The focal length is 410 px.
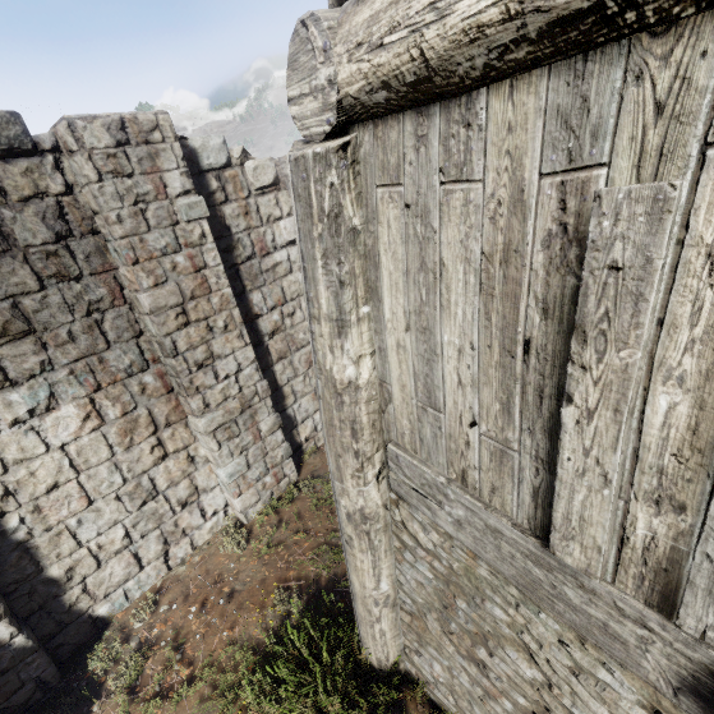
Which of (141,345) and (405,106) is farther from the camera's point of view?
(141,345)

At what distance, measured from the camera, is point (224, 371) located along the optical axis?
20.6ft

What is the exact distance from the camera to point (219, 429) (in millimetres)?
6313

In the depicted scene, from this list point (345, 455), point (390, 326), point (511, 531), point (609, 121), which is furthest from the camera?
point (345, 455)

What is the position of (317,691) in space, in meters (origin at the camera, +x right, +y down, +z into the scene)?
(-0.42, 3.50, 4.17)

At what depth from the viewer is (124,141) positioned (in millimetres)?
4880

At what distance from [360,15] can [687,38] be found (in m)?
1.34

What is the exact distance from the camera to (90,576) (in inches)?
215

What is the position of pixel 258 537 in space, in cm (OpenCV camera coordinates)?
(-159, 290, 642)

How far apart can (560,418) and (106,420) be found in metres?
5.65

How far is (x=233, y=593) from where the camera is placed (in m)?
5.69

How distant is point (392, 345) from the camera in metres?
2.61

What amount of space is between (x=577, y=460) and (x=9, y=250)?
5.78 meters

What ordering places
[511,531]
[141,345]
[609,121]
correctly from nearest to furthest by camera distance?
[609,121]
[511,531]
[141,345]

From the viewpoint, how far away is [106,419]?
541 centimetres

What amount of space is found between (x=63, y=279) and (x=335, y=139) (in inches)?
170

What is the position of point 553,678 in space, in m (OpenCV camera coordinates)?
(1.14, 1.88, 2.40)

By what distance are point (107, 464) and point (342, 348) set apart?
4661mm

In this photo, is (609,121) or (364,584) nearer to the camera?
(609,121)

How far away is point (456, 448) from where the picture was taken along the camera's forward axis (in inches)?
95.4

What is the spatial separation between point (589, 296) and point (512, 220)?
437mm

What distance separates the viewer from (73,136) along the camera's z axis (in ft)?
14.7

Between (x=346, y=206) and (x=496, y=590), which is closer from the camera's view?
(x=346, y=206)
